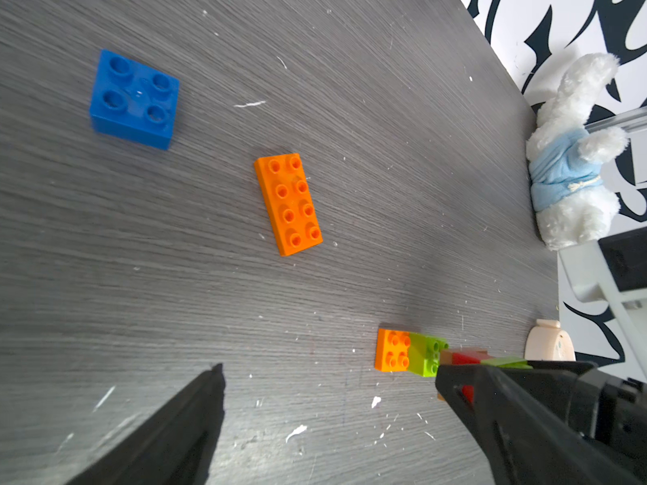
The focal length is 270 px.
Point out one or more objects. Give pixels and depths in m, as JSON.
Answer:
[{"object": "loose orange oblong brick", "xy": [287, 203], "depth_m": 0.189}, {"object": "blue square brick", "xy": [134, 98], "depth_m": 0.136}]

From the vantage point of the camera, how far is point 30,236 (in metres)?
0.129

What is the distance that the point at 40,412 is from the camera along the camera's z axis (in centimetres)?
12.7

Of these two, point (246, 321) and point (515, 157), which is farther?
point (515, 157)

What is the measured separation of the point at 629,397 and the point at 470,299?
229 millimetres

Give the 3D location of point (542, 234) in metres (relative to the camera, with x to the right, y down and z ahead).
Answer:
(0.424, -0.015, 0.490)

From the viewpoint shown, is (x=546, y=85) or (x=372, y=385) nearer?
(x=372, y=385)

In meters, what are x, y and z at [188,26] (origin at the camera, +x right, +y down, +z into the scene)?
(-0.083, -0.125, 0.171)

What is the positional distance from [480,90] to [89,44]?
0.478 m

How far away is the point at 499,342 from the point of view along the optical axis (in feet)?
1.232

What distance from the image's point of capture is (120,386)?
0.466 feet

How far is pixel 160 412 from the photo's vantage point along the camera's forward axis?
7.6 centimetres

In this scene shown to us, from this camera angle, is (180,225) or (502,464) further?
(180,225)

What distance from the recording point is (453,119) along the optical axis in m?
0.353

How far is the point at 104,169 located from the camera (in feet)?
0.473

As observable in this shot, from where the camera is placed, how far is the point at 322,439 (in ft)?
0.663

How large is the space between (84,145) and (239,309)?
0.111 metres

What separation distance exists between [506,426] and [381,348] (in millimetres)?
158
